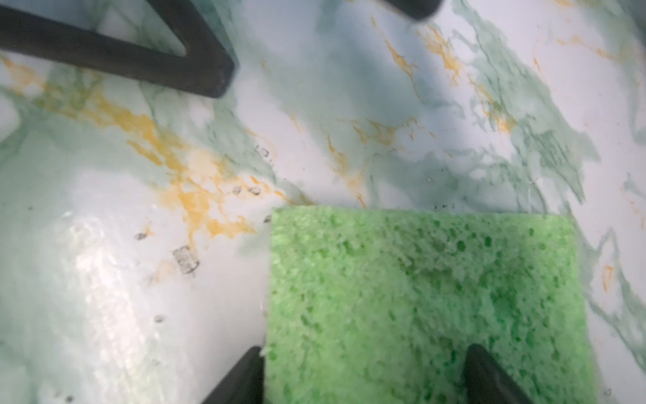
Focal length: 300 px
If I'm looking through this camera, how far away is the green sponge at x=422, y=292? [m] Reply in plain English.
The estimated depth of the green sponge at x=422, y=292 from the camera is 0.091 m.
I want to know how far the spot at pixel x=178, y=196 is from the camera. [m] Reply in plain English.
The spot at pixel x=178, y=196 lies at roughly 0.111 m from the camera.
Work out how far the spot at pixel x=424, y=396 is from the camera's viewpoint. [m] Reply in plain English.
The range from the camera to the spot at pixel x=424, y=396 is 0.087 m.
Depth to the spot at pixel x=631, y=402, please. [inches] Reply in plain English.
The depth of the spot at pixel x=631, y=402 is 4.7 in.
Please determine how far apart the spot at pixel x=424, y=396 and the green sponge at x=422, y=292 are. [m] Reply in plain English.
In the real scene, the spot at pixel x=424, y=396 and the green sponge at x=422, y=292 are separated by 0.027 m, point to point.
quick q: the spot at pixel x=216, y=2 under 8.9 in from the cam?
Yep
